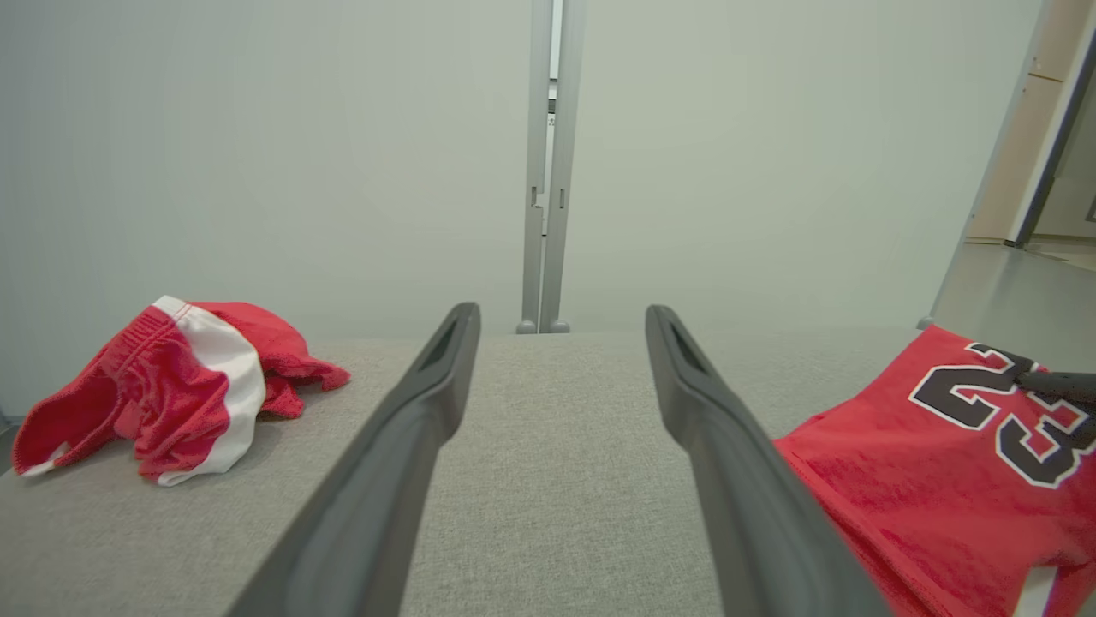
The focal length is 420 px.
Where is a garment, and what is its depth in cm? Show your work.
Location: (207, 361)
Endpoints: (117, 334), (219, 472)
Size in the image = √((219 − 117)² + (472 − 334)²) = 172 px
Physical size ≈ 11.0 cm
Depth = focal length × physical size / size in the image = 420 × 11.0 / 172 = 26.9 cm
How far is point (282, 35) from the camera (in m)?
0.602
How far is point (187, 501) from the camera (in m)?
0.261
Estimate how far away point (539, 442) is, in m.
0.324
